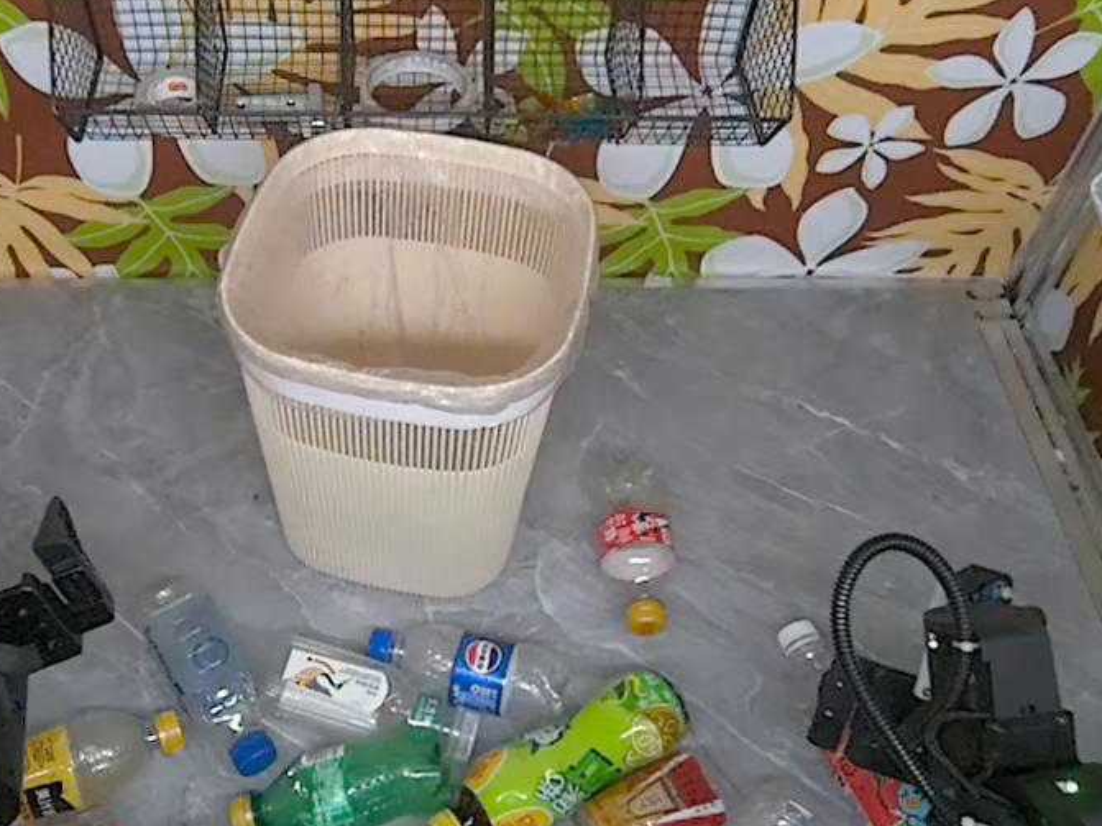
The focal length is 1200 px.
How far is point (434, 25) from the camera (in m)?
1.001
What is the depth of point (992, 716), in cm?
65.4
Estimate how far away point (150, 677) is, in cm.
95.2
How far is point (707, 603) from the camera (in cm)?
100.0
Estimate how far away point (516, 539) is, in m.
1.032
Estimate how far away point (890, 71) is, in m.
1.066
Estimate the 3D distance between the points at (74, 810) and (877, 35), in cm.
90.4
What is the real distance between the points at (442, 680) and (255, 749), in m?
0.148
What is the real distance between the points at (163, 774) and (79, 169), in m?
0.578
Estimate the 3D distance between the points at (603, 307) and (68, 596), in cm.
68.7
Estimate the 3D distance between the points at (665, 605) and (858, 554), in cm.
32.6
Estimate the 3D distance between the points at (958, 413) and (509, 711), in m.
0.542
